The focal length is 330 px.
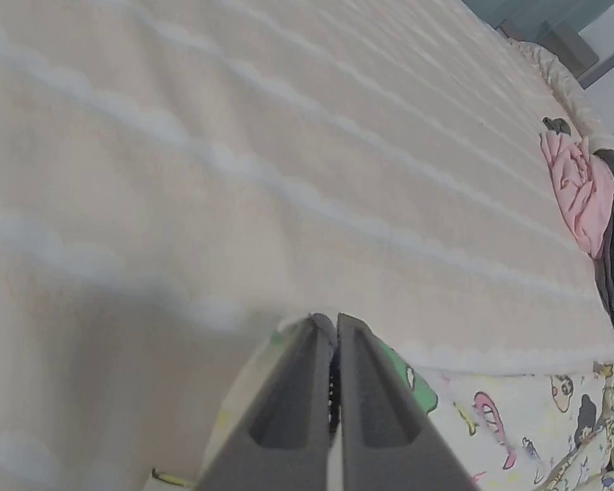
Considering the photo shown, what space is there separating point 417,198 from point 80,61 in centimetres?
24.4

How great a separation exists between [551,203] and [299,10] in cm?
44.9

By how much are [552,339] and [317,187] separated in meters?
0.280

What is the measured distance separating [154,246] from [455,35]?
0.678 metres

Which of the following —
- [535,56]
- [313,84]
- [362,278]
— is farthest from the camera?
[535,56]

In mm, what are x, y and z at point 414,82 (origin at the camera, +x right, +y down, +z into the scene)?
(124, -183, 331)

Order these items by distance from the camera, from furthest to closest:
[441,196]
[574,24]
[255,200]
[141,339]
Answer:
[574,24]
[441,196]
[255,200]
[141,339]

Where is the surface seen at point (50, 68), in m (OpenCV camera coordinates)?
(-0.138, -0.081, 0.131)

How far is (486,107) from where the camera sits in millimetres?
434

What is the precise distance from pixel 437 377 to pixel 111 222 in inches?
7.14

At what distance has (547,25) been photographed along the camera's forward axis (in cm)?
114.1

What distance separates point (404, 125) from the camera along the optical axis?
279 millimetres

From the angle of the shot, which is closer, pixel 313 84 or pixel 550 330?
pixel 313 84

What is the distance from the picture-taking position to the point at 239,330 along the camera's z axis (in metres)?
0.148

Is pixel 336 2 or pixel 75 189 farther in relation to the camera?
pixel 336 2

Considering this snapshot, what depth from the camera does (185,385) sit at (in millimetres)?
129

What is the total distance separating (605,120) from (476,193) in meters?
1.346

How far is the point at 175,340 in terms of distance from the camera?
13.3 centimetres

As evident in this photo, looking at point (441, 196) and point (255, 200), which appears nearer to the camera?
point (255, 200)

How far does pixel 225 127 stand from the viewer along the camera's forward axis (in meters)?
0.177

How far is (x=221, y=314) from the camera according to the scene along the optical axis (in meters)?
0.146

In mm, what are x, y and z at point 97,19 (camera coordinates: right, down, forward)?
(-134, -128, 151)

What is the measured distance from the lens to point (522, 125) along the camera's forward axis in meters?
0.510
